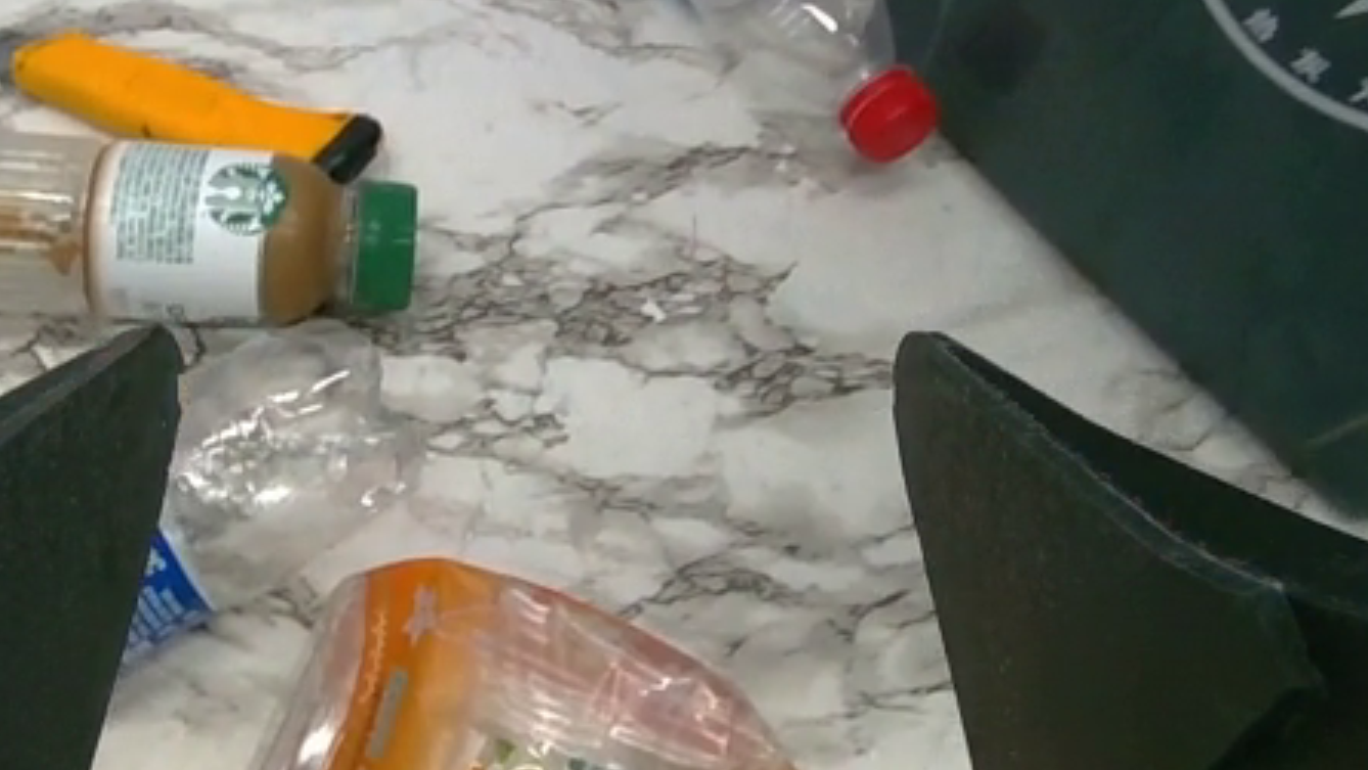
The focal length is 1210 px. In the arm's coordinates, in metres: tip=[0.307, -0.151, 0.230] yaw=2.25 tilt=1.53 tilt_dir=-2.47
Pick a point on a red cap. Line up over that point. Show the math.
Red cap: pixel (891, 115)
Spot straight below the gripper: (422, 709)
Gap right in the image ≈ 0.149 m
Gap up in the image ≈ 0.210 m
Image right, in the arm's axes = (cos(yaw), sin(yaw)) = (cos(2.25), sin(2.25)) = (-0.628, 0.778)
Image up, in the arm's axes = (-sin(yaw), cos(yaw)) = (-0.778, -0.628)
Move = gap right × image right + gap up × image up = 0.149 × (-0.628, 0.778) + 0.210 × (-0.778, -0.628) = (-0.257, -0.016) m
Target = tip + move = (0.307, -0.151) + (-0.257, -0.016) = (0.050, -0.167) m
Distance to move = √((-0.257)² + (-0.016)²) = 0.257 m
Lined up already (within 0.02 m)? 0.257 ≥ 0.02, so no
